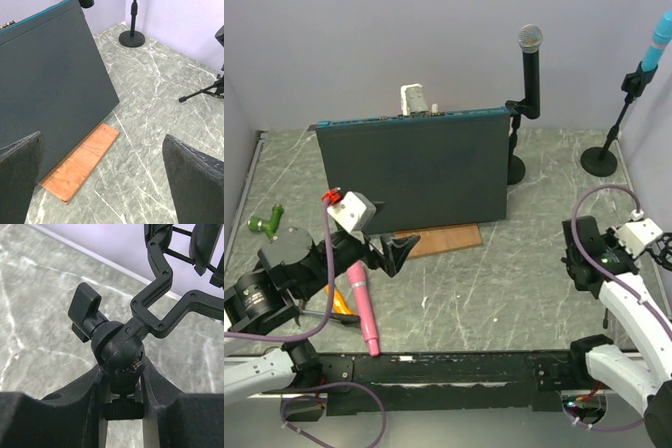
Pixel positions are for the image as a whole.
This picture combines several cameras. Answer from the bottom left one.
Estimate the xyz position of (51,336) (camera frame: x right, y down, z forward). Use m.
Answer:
(-0.089, 0.000, 0.310)

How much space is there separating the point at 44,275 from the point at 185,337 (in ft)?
0.81

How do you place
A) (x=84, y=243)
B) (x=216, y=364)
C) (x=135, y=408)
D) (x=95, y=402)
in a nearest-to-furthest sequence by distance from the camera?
(x=95, y=402) < (x=135, y=408) < (x=216, y=364) < (x=84, y=243)

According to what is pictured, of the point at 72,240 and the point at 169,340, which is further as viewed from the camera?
the point at 72,240

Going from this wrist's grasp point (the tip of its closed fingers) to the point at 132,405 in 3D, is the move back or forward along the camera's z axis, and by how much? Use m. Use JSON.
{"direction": "back", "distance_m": 0.038}

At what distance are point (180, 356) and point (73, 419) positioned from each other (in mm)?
257

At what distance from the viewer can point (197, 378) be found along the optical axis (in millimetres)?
277

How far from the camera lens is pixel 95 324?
0.379 feet

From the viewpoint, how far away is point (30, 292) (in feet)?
1.10

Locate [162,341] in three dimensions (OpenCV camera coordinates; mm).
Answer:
(76, 9, 296)

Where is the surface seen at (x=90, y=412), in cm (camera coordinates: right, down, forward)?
(-0.8, 2.9, 7.7)

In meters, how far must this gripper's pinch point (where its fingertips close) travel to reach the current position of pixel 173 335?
0.17

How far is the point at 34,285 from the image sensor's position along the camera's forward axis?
339 mm

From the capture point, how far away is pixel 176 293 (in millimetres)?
320

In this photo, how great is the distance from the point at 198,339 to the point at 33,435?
0.959 feet

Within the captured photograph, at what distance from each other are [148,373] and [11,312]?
28.4 cm

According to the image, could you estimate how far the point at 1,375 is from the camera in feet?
0.97

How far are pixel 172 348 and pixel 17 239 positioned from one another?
12.74 inches

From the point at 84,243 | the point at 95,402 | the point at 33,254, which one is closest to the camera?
the point at 95,402

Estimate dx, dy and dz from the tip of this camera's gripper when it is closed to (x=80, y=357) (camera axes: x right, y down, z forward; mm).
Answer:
(-56, 12, 149)

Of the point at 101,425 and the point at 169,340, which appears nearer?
the point at 101,425

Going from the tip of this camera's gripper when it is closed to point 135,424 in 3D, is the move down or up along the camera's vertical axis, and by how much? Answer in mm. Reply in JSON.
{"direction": "down", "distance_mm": 98}

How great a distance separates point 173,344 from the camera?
0.29m

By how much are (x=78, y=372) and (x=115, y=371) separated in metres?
0.19

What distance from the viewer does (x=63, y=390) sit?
0.286 ft

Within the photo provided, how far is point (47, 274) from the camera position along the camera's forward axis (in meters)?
0.34

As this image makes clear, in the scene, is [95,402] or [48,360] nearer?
[95,402]
